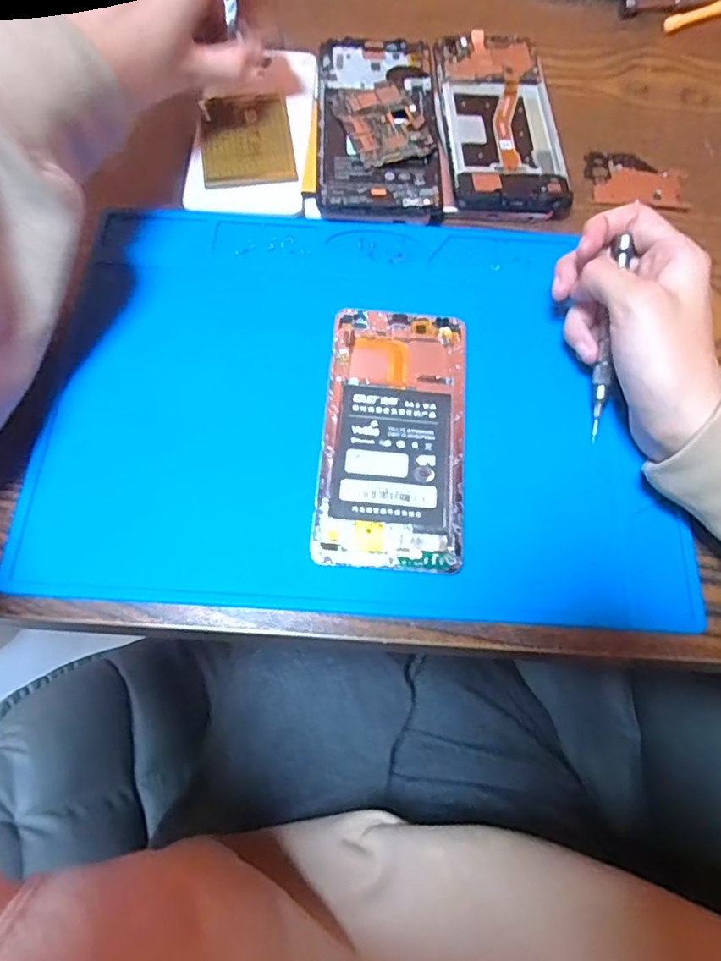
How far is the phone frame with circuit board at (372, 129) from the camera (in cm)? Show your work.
Edge pixels: (384, 40), (384, 219)
Real size across the view ~ 11.3 cm
Size in pixels = 219 - 40 = 179 px
Focal length ~ 590 px
Distance = focal length * real size / size in pixels = 590 * 11.3 / 179 = 37.2 cm
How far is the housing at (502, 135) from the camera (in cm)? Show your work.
Edge pixels: (482, 29), (518, 215)
Real size across the view ~ 12.1 cm
Size in pixels = sqrt((518 - 482)**2 + (215 - 29)**2) = 189 px
Distance = focal length * real size / size in pixels = 590 * 12.1 / 189 = 37.8 cm
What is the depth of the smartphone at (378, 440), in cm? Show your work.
Edge pixels: (403, 313), (385, 568)
Real size across the view ~ 12.9 cm
Size in pixels = sqrt((403 - 385)**2 + (568 - 313)**2) = 256 px
Distance = focal length * real size / size in pixels = 590 * 12.9 / 256 = 29.7 cm
